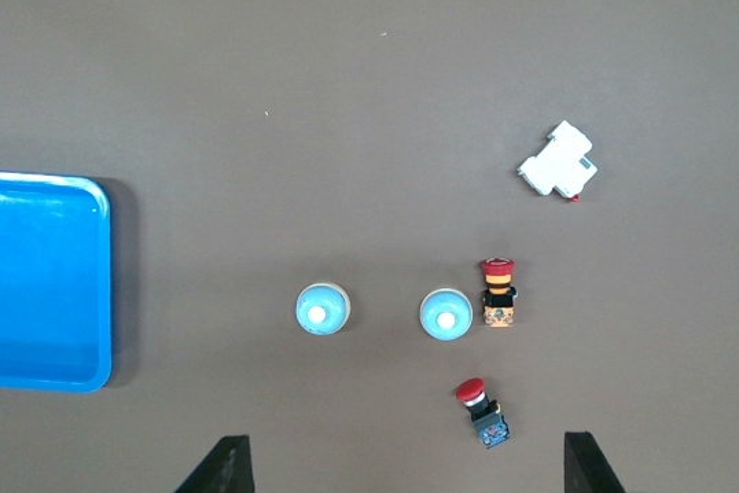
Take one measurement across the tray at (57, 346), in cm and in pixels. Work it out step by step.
Physical size ~ 26.1 cm
Edges: (55, 176), (55, 390)
Apparent size = 390 - 176 = 214 px
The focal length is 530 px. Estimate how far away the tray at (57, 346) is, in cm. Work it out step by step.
Depth = focal length * physical size / apparent size = 530 * 26.1 / 214 = 64.6 cm
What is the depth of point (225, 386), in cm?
67.2
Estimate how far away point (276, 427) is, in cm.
67.6
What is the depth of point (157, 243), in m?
0.652
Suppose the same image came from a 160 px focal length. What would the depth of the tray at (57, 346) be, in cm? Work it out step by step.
Depth = focal length * physical size / apparent size = 160 * 26.1 / 214 = 19.5 cm
